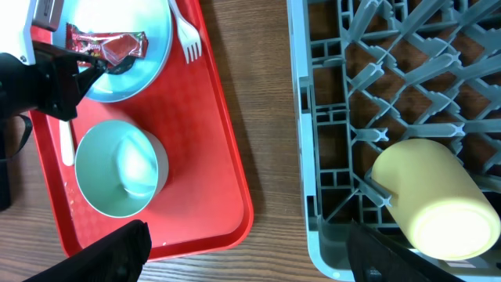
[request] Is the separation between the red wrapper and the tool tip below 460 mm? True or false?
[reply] True.
